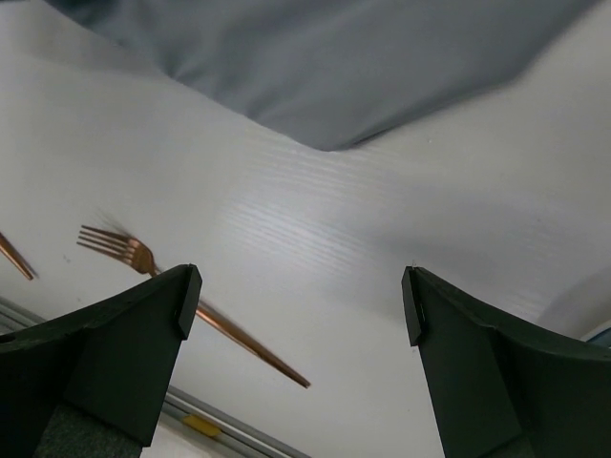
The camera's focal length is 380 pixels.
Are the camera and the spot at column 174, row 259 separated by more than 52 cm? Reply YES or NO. NO.
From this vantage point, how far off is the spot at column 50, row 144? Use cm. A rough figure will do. About 30 cm.
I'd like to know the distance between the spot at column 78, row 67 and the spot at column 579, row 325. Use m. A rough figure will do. Estimated: 0.36 m.
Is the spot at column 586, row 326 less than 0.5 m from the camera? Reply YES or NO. YES.
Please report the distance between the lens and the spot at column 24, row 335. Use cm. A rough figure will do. Around 8 cm.
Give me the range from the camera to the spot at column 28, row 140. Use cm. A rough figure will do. Depth: 31 cm.
